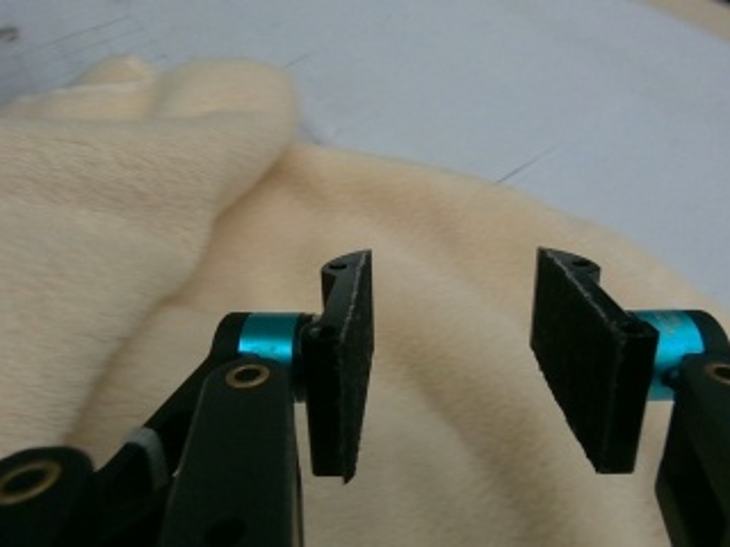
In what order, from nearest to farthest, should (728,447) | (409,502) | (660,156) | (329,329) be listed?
1. (728,447)
2. (329,329)
3. (409,502)
4. (660,156)

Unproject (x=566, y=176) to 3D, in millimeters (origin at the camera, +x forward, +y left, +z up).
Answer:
(216, -91, 44)

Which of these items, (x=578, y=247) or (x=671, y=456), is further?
(x=578, y=247)

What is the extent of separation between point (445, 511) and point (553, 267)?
8.6 cm

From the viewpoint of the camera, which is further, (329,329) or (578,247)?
(578,247)

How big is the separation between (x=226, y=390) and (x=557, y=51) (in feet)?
0.924

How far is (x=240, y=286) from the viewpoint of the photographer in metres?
0.197

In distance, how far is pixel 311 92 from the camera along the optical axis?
10.56 inches

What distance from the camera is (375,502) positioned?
14.7 centimetres

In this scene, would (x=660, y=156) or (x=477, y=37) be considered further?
(x=477, y=37)

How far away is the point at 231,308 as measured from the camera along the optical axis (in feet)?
0.626

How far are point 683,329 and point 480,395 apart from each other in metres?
0.096

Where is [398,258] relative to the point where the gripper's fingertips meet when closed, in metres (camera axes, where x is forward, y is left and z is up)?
(0.087, 0.004, 0.012)

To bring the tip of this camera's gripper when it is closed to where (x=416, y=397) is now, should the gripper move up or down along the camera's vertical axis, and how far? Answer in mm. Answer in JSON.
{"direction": "down", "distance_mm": 35}

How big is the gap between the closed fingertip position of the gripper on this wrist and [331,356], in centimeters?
4.4

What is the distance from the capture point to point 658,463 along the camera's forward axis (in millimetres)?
141

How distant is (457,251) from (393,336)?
46 millimetres

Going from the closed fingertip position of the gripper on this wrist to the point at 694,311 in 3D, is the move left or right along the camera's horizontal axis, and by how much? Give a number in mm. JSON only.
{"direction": "right", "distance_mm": 36}

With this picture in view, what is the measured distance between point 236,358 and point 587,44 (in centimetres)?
28.7

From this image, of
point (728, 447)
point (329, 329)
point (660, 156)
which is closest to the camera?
point (728, 447)

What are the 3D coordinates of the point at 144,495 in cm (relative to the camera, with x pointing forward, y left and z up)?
(6.4, 2.7, -2.8)

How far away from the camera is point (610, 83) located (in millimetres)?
252

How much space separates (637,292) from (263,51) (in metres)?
0.243

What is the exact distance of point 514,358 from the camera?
16.8 cm

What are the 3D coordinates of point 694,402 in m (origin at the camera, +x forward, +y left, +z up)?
(0.060, -0.042, -0.017)

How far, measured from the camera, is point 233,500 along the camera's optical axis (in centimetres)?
5.0

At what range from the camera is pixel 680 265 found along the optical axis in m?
0.184
